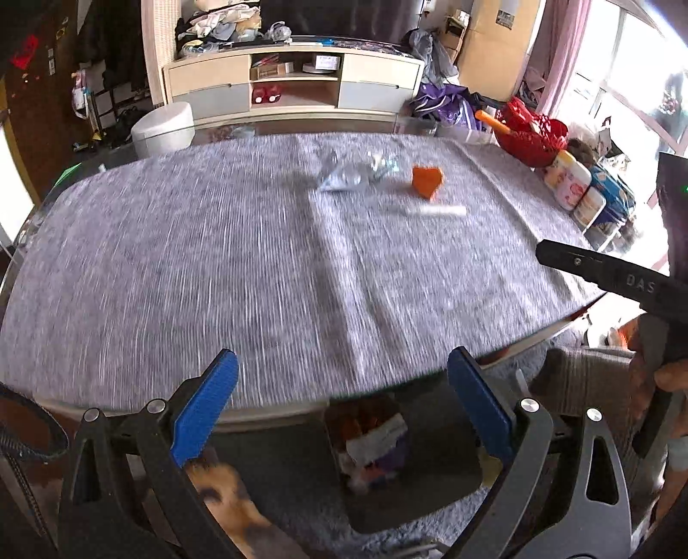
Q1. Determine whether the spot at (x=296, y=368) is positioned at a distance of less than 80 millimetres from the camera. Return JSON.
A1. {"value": false}

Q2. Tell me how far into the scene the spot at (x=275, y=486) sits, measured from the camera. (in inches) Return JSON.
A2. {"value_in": 15.4}

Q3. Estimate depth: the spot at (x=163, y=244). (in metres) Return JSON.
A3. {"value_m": 0.230}

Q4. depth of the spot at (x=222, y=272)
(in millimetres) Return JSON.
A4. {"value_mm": 221}

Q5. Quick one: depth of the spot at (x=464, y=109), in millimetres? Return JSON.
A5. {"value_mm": 1304}

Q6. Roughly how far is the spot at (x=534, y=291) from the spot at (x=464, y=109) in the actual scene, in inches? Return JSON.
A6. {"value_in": 62.8}

